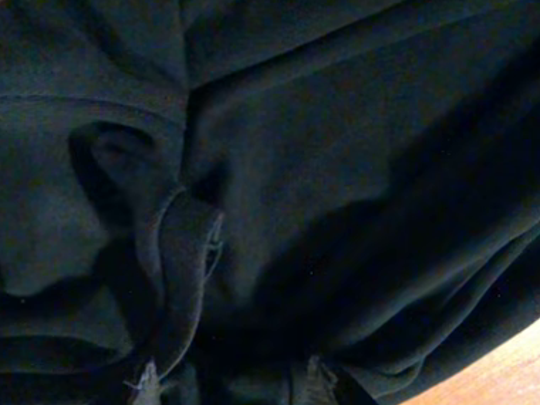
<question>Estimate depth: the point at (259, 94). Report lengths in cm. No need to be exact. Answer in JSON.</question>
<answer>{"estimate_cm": 17}</answer>
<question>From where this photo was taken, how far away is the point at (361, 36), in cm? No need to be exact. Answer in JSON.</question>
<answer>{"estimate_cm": 17}</answer>
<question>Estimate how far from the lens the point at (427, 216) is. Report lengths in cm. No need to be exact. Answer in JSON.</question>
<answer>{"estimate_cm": 19}</answer>
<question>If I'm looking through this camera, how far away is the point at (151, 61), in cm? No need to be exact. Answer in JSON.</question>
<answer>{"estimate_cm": 14}</answer>
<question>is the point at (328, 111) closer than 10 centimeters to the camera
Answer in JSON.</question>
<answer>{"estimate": false}</answer>
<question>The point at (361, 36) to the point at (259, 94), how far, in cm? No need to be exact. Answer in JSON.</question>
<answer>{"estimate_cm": 4}</answer>
